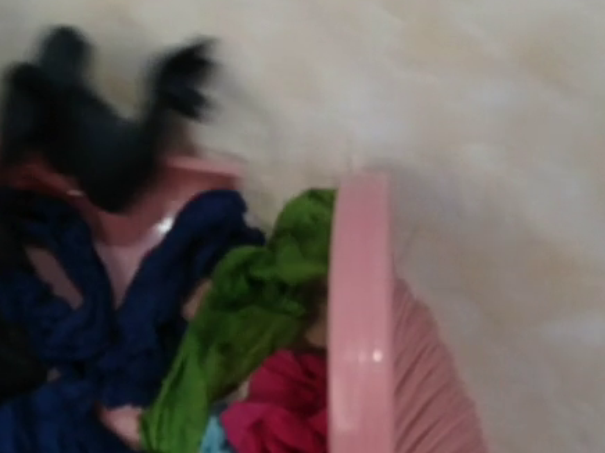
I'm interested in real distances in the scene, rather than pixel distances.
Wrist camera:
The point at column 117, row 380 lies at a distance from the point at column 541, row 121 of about 16 cm.
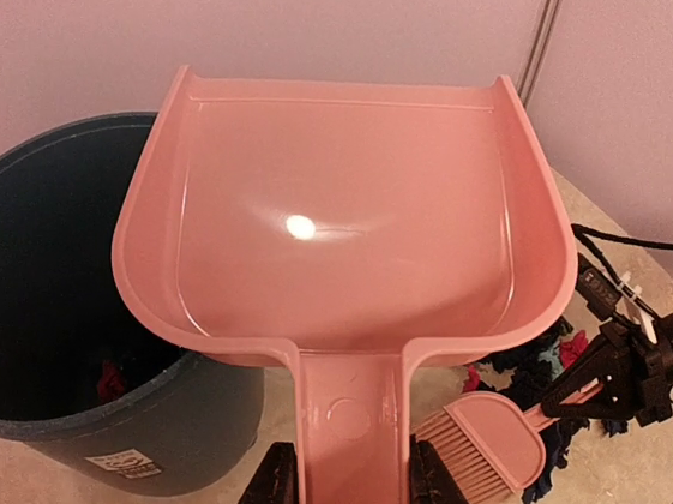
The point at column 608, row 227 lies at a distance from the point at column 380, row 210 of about 72 cm.
